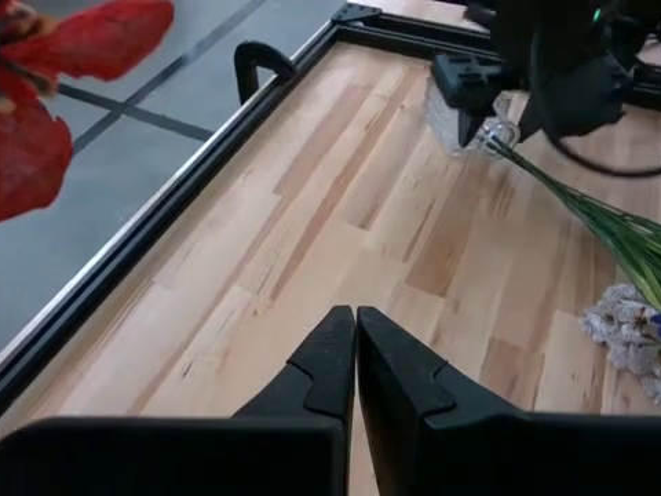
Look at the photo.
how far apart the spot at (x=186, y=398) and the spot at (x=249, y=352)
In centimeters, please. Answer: ~6.0 cm
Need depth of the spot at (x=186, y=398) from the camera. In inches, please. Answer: ~13.4 in
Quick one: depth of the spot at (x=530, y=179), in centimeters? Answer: ~49.1 cm
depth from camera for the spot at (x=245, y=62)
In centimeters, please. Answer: ~60.1 cm
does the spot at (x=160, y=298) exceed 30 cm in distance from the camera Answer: Yes
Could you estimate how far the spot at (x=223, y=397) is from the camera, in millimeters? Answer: ~340 mm
